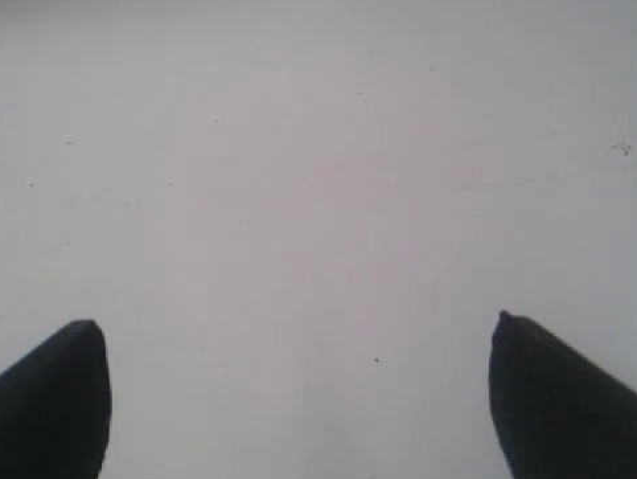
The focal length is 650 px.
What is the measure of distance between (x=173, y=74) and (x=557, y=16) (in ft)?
0.869

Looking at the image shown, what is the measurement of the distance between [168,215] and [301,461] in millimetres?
137

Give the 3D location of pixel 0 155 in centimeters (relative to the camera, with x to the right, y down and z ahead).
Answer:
(-17.2, -4.5, 34.5)

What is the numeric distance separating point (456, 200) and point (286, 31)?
19.0cm

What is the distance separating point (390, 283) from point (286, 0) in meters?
0.273

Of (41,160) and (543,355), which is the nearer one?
(543,355)

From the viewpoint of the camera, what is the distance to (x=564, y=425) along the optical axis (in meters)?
0.096

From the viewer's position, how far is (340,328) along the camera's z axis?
27.1cm

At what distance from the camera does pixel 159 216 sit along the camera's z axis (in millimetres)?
314

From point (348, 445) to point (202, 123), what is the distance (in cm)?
20.3

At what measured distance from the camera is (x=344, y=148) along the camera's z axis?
13.83 inches

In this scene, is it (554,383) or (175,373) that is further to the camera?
(175,373)

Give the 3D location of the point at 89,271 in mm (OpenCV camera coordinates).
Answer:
(-103, 14, 289)

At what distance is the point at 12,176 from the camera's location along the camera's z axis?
0.333m

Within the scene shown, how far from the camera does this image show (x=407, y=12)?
1.493ft

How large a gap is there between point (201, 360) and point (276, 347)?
30 millimetres

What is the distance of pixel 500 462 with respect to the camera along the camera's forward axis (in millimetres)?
237

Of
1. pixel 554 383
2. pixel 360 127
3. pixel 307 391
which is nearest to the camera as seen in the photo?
pixel 554 383

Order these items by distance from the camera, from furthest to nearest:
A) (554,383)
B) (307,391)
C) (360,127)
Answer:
(360,127)
(307,391)
(554,383)

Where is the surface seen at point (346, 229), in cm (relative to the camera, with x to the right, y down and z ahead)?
(1.3, -0.5, 31.0)

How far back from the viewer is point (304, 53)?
0.419 m

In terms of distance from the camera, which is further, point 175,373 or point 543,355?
point 175,373

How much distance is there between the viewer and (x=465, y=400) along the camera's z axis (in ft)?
0.826
